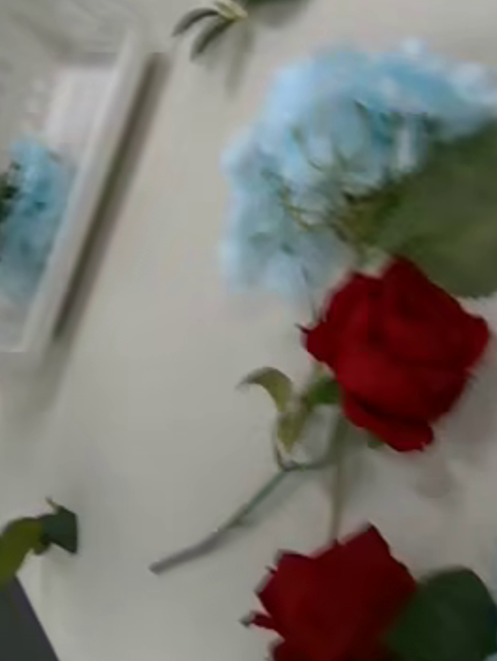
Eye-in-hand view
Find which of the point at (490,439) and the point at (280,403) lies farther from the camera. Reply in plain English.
Probably the point at (280,403).
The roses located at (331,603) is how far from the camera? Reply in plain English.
I'd estimate 310 millimeters.
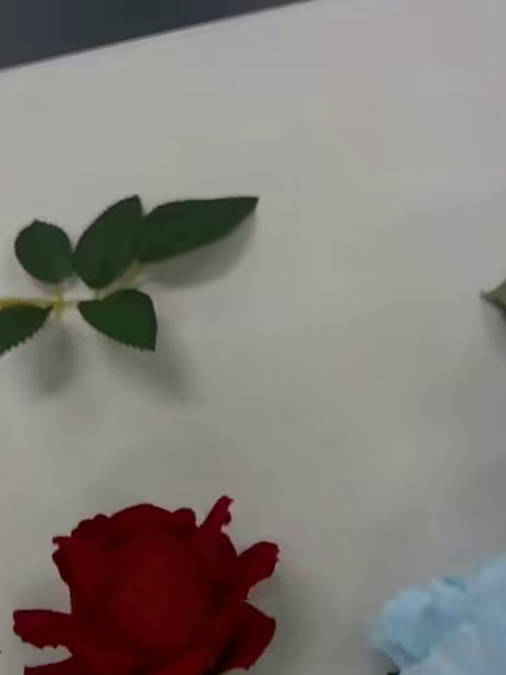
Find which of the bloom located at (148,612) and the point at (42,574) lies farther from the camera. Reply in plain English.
Probably the point at (42,574).
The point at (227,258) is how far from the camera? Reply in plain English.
I'd estimate 328 millimeters.
